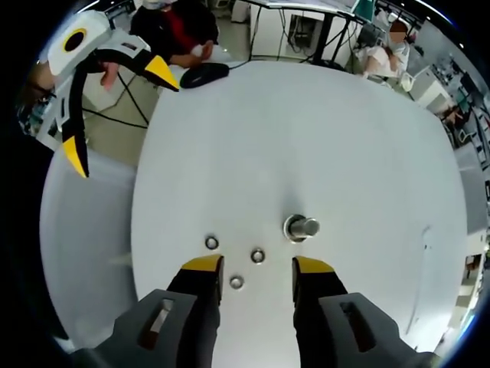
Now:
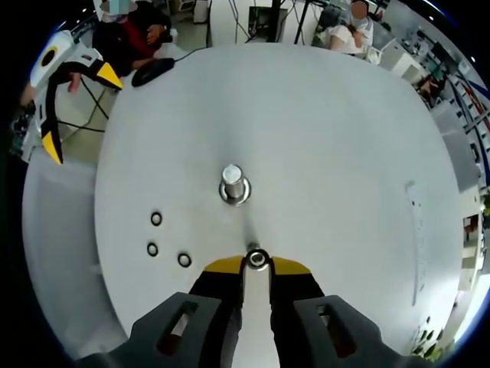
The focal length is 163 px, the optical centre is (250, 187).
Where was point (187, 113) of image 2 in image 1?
[248, 136]
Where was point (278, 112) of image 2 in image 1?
[334, 151]
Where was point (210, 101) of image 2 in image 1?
[271, 127]
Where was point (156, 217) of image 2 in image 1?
[211, 241]
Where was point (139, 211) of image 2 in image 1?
[191, 233]
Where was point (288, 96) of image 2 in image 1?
[342, 135]
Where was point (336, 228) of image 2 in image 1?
[365, 264]
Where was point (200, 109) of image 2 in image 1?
[261, 134]
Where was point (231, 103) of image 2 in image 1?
[292, 133]
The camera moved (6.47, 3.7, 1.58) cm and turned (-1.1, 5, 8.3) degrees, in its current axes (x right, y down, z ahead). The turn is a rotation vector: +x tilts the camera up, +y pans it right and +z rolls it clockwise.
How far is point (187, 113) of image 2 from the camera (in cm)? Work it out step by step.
In image 1: (248, 136)
Lens distortion: too large to triangulate
Depth by eye: about 23.0 cm
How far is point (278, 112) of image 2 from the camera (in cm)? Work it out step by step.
In image 1: (334, 151)
Lens distortion: too large to triangulate
Depth by eye: about 23.6 cm
